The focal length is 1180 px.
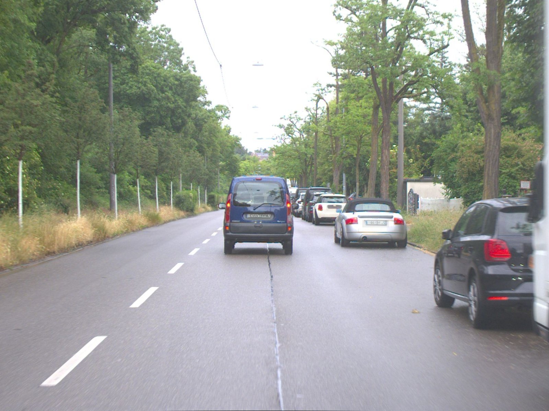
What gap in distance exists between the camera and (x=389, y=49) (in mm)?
49112

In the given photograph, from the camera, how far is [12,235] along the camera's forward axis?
73.8ft

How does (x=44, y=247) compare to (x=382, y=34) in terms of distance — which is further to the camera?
(x=382, y=34)

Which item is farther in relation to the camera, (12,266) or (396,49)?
(396,49)

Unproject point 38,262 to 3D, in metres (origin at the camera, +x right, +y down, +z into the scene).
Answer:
(-4.97, 1.19, 24.67)

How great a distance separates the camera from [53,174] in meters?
60.1

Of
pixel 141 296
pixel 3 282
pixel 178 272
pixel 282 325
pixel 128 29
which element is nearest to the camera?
pixel 282 325

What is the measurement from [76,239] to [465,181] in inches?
1138

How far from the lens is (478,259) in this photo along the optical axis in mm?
12744

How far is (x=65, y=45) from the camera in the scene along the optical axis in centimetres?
7671

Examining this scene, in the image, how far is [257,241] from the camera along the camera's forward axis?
26913 millimetres

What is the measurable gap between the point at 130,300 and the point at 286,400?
750 cm

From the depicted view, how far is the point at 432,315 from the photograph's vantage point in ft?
46.4

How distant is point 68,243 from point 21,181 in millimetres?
20373

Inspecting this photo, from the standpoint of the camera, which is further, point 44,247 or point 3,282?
point 44,247

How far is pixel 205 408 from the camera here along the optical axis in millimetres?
8223

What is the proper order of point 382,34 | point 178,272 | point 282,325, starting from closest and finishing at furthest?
1. point 282,325
2. point 178,272
3. point 382,34

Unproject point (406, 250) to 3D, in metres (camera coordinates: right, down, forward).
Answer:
(3.21, 1.10, 28.69)

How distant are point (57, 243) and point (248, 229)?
15.9 ft

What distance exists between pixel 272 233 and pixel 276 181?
46.4 inches

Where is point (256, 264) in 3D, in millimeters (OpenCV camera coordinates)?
(-358, 1148, 22811)

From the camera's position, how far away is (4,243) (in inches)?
895

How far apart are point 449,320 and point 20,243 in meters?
12.8
